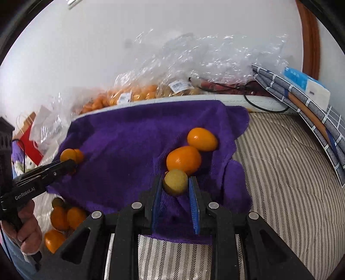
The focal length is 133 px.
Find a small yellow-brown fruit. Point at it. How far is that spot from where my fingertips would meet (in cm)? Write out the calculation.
Where the fingertips would meet: pixel (176, 182), depth ~ 12.9 cm
Small yellow-brown fruit: pixel (175, 181), depth ~ 11.7 cm
Forward = object depth - fingertip depth = 11.7 - 12.9 = -1.2 cm
Right of the fingertips ~ -0.1 cm
Down from the fingertips ~ -0.5 cm
Total distance = sqrt(forward**2 + right**2 + down**2) = sqrt((-1.2)**2 + (-0.1)**2 + (-0.5)**2) = 1.3 cm
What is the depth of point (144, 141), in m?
0.22
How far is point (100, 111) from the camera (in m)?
0.29
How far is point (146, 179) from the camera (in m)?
0.17
